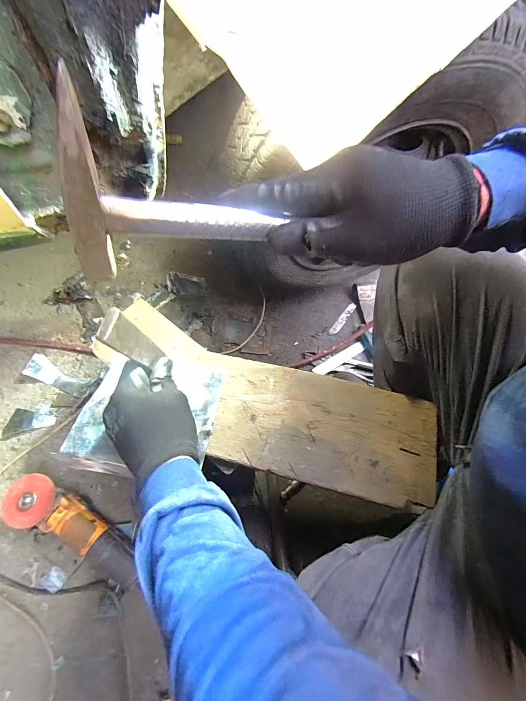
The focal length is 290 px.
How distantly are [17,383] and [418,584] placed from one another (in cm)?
86.5

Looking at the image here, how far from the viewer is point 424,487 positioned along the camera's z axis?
39.8 centimetres

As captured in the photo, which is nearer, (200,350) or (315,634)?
(315,634)

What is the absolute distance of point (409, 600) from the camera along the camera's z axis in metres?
0.254

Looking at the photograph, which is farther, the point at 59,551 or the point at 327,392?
the point at 59,551

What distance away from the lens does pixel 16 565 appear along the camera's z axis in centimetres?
56.0

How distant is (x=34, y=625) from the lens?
1.720ft

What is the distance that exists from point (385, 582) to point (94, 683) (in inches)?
23.31

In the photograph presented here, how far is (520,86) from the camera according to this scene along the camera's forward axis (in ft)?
1.276

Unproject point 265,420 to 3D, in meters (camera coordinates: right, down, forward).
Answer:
(0.003, 0.100, 0.416)

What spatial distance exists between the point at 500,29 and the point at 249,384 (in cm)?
51.0

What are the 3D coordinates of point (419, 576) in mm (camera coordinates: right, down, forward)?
(148, 212, 272)

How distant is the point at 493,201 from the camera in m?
0.202

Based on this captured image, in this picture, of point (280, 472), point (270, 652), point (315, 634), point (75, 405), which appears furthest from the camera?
point (75, 405)

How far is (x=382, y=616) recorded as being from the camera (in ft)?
0.793

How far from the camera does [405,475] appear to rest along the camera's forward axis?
1.319 ft

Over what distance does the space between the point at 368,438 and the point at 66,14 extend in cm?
52.4

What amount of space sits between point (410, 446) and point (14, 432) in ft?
2.610

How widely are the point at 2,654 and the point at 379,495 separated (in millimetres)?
716

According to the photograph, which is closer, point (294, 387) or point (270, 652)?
point (270, 652)

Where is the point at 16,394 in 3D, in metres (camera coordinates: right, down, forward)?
(-0.586, 0.104, 0.688)

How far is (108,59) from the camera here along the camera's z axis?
25.1cm

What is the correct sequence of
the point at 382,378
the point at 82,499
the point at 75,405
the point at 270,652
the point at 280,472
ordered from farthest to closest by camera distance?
the point at 75,405, the point at 82,499, the point at 382,378, the point at 280,472, the point at 270,652
